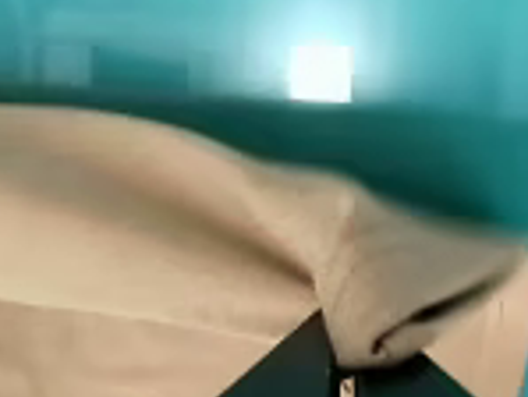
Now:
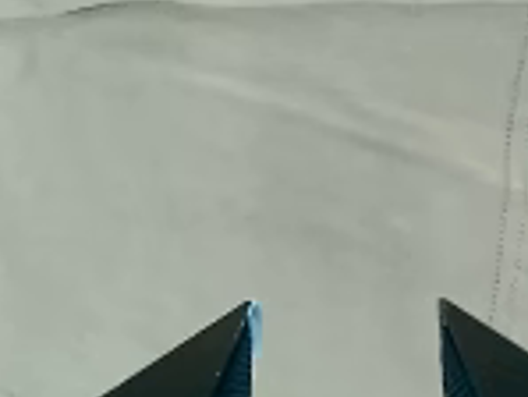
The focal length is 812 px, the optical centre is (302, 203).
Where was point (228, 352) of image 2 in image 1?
on the gripper
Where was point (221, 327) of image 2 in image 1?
on the gripper
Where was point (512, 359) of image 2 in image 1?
on the gripper
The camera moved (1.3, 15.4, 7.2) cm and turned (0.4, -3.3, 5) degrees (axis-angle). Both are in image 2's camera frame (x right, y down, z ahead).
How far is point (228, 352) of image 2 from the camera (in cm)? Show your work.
Same point in image 1: it moves with the camera, so can't triangulate
Depth by eye ≈ 14.0 cm
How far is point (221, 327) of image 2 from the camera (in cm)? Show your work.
Same point in image 1: it moves with the camera, so can't triangulate
Depth by eye ≈ 15.2 cm
